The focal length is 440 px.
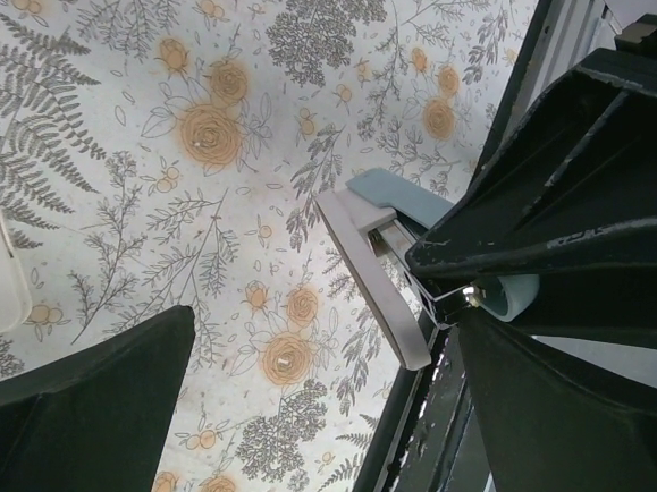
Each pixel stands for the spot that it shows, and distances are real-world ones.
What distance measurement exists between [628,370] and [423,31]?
0.530 m

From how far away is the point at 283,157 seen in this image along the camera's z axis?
1.105 feet

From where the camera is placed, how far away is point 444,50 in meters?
0.425

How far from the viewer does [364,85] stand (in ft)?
1.237

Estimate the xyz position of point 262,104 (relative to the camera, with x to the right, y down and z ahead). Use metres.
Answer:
(-0.049, -0.104, 0.329)

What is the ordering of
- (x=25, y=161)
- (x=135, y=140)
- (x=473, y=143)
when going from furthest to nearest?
(x=473, y=143)
(x=135, y=140)
(x=25, y=161)

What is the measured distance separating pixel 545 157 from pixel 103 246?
24.9cm

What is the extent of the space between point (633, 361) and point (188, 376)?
61.5 centimetres

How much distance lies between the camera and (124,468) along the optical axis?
0.101m

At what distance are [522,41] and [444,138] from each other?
0.175 metres

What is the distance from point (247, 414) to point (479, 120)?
35.3 centimetres

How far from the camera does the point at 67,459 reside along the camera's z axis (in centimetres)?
7.9

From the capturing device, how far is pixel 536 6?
501 mm

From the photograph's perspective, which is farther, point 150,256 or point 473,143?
point 473,143

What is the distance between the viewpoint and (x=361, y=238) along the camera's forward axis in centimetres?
17.1

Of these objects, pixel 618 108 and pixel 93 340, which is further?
pixel 93 340

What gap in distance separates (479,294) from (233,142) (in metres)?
0.225

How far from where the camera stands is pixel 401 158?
39.6cm

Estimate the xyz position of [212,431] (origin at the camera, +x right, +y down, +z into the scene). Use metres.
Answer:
(-0.081, 0.130, 0.306)

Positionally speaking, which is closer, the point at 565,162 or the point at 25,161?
the point at 565,162

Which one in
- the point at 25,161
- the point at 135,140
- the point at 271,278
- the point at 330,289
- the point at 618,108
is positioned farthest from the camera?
the point at 330,289

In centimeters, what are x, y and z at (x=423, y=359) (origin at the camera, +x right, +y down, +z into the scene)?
(3.2, 3.8, 14.5)

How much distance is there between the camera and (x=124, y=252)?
0.917 feet
